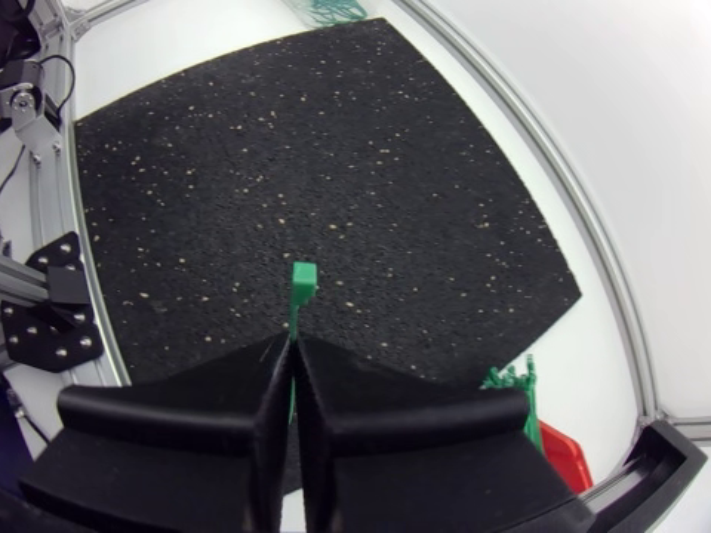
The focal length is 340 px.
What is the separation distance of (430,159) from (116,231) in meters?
0.422

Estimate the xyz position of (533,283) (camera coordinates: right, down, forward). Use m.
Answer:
(0.251, 0.026, 0.423)

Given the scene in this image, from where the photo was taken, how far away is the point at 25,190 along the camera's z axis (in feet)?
1.062

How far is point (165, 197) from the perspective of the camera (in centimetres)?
35.7

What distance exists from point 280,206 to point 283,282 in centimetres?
9.0

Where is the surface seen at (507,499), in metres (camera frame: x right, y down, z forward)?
(0.020, 0.028, 0.031)

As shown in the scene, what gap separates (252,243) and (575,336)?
48.3cm

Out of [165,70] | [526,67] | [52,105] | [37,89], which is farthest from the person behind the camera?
[526,67]

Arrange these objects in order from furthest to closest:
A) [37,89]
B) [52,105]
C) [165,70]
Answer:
[165,70] → [52,105] → [37,89]

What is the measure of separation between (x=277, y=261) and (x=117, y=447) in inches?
13.33

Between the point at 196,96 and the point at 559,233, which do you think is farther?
the point at 559,233

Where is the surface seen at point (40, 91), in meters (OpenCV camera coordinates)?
(-0.399, -0.231, 0.246)

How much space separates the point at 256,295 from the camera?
0.351 m

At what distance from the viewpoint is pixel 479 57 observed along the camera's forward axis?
50.4 cm

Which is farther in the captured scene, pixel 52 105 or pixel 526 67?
pixel 526 67

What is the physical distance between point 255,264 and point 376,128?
24.8cm

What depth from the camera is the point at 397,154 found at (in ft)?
1.414

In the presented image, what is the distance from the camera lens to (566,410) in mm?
401

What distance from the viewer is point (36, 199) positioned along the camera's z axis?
29.7cm

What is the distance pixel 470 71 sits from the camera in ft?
1.732

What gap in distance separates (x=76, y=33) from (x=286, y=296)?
0.746m

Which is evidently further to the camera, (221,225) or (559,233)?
(559,233)

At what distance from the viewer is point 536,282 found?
1.394 feet
